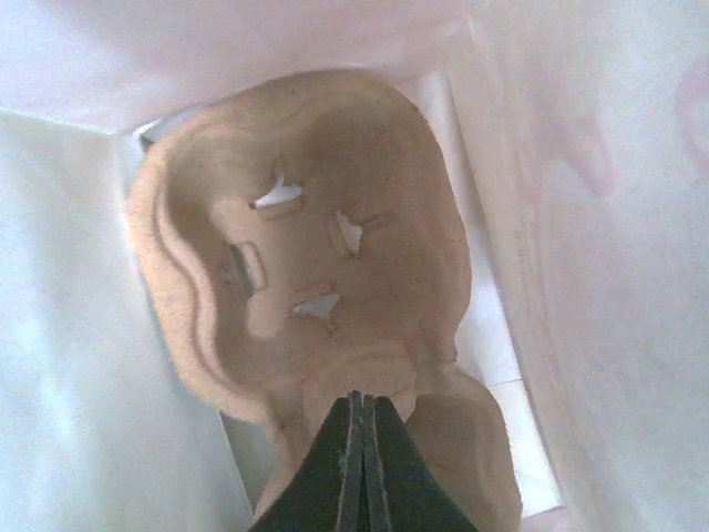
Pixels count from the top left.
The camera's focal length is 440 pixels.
The point at column 283, row 505 is how far from the point at column 332, row 442? Give it in cm. Round it. Reply in plain English.
Answer: Estimated: 2 cm.
Could you estimate how far the point at column 332, row 442 is from the camera? Give it in cm. Round it. Reply in plain English.
Answer: I'd estimate 7 cm.
Find the depth of the point at column 393, row 484. Give it in cm. Round it. Reply in plain English.
Answer: Estimated at 6 cm.
Let me know whether the point at column 283, row 505 is farther from the camera than 2 cm.
Answer: yes
